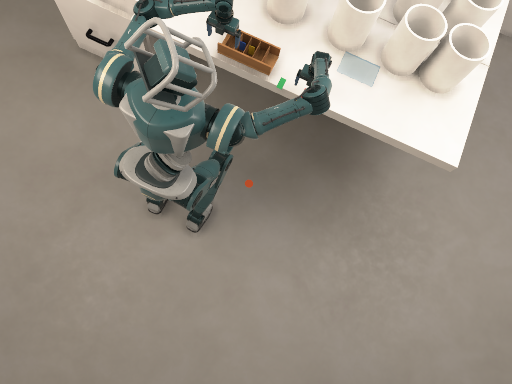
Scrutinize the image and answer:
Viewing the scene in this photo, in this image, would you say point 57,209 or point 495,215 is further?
point 495,215

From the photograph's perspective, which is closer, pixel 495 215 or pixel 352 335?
pixel 352 335

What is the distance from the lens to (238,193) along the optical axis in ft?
7.930

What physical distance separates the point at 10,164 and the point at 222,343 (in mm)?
1566

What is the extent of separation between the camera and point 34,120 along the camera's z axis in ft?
7.941

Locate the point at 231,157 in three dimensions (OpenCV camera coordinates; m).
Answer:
(-0.120, -0.169, 1.998)

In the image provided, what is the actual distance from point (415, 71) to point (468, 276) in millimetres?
1271

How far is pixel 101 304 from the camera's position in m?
2.166

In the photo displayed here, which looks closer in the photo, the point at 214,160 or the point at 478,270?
the point at 214,160

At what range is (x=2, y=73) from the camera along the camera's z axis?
8.155ft

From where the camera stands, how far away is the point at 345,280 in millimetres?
2333

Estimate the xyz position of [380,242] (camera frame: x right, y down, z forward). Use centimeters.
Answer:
(73.8, 29.9, 241.8)

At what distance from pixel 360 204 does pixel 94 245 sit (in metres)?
1.556

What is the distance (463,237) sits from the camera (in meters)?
2.480

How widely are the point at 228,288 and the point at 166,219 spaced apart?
52.5cm

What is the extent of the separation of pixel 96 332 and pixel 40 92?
146.0 centimetres

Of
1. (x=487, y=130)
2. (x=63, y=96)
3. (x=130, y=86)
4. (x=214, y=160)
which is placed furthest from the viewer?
(x=487, y=130)

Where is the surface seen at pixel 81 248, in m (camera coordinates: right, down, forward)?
(-0.957, 0.310, 2.238)

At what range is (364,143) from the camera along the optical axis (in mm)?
2595

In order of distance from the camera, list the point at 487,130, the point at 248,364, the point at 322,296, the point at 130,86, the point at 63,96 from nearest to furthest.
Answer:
the point at 130,86, the point at 248,364, the point at 322,296, the point at 63,96, the point at 487,130

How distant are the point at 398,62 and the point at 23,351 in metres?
2.306

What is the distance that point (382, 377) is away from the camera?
7.225 ft

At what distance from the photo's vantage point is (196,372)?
2.118 meters
